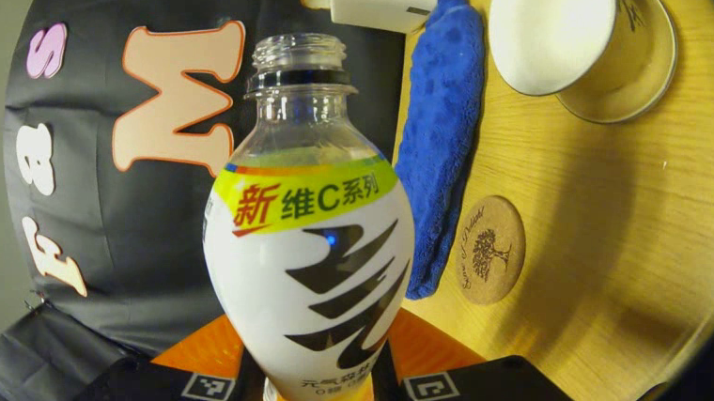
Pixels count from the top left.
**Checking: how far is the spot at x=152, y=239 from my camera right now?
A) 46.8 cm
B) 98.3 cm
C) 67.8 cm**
C) 67.8 cm

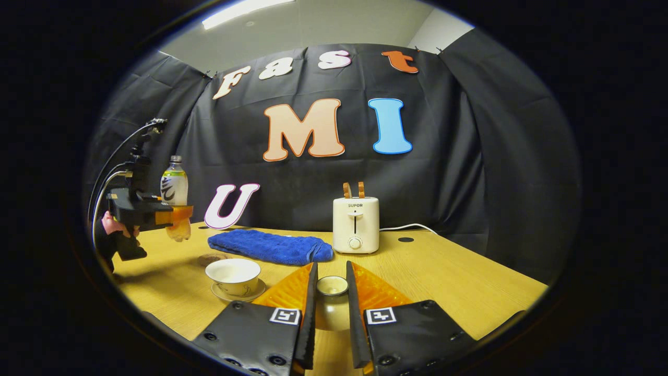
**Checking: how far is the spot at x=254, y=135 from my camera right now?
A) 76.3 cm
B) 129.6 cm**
A) 76.3 cm

